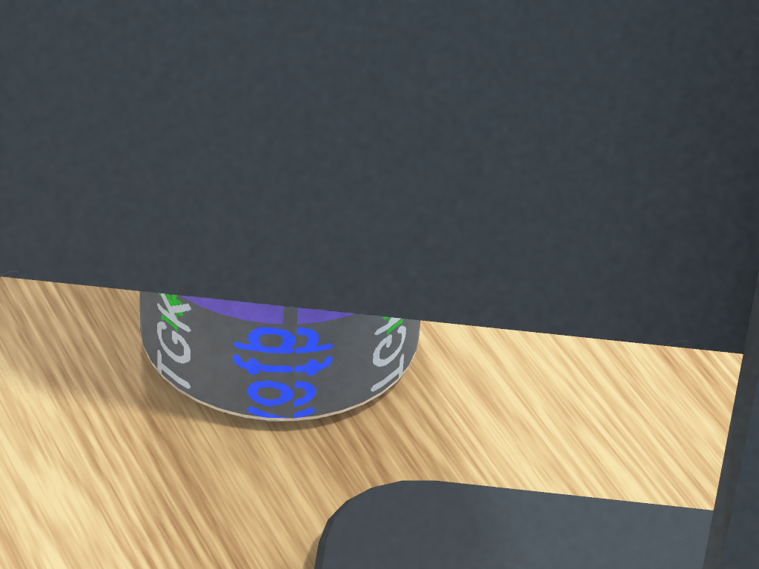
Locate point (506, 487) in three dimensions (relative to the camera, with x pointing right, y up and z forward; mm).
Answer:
(32, -51, 625)

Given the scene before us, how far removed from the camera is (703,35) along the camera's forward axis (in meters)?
0.421

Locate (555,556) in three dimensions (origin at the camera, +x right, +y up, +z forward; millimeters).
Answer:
(42, -65, 593)

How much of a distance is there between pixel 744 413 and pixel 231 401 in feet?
0.691

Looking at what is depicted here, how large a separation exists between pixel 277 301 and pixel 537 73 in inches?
2.82

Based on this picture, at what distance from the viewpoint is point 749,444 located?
17.41 inches

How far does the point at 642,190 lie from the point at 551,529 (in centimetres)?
17.5

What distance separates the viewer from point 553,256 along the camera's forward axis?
1.489 ft

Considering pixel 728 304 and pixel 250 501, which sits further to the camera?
pixel 250 501

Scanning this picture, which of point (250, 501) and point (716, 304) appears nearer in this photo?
point (716, 304)

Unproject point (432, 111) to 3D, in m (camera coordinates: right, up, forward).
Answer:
(0.009, 0.030, 0.436)

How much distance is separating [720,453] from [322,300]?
0.203 m

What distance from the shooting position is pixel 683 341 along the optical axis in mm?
463

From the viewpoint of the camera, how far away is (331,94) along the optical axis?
1.431 ft

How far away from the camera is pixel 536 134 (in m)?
0.437

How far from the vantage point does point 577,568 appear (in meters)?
0.590

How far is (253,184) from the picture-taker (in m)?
0.450

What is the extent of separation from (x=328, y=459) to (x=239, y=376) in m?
0.031

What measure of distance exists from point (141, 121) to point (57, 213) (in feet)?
0.092

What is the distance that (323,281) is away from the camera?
0.463 metres
